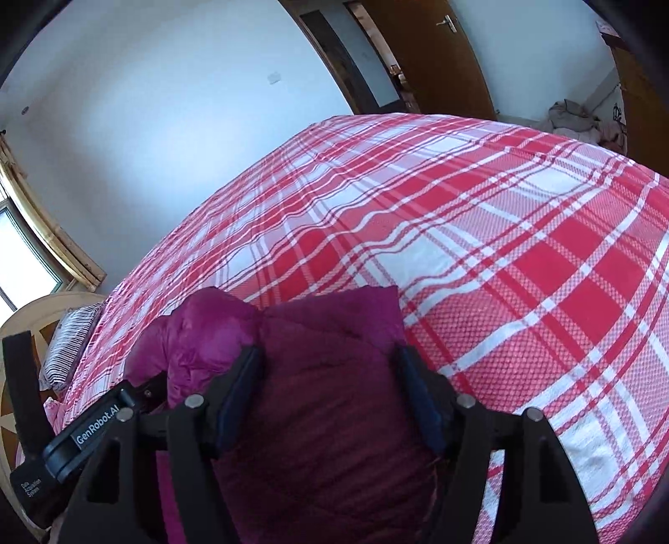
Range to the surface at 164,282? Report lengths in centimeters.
approx. 49.8 cm

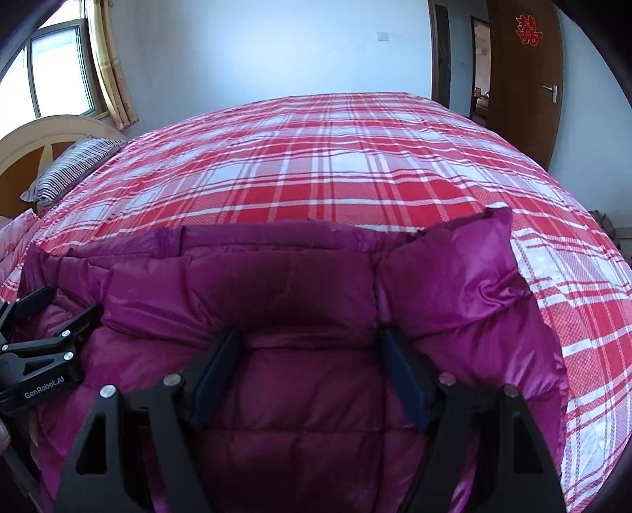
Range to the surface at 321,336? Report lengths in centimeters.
approx. 10.3 cm

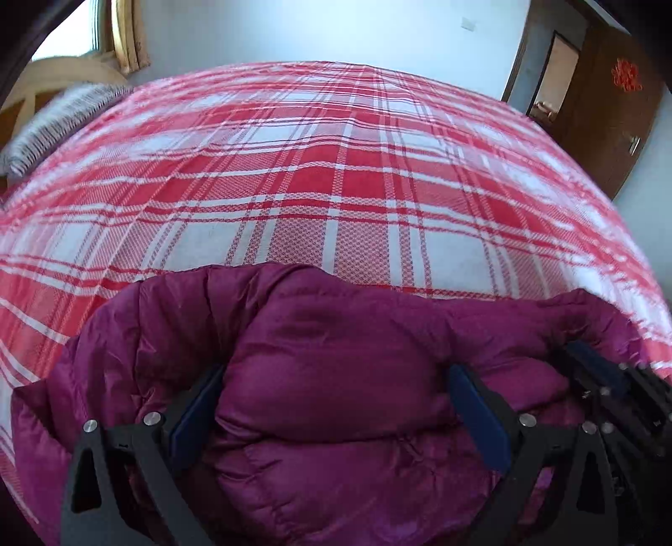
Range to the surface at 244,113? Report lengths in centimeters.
approx. 25.1 cm

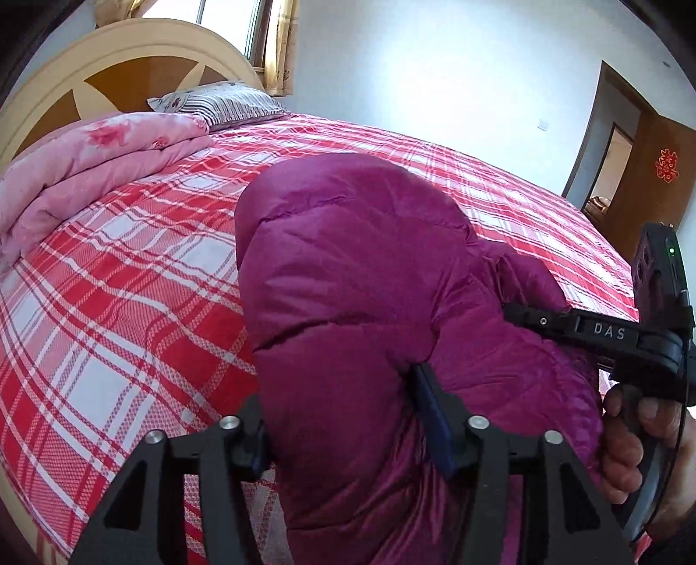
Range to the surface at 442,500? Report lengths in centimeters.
approx. 6.7 cm

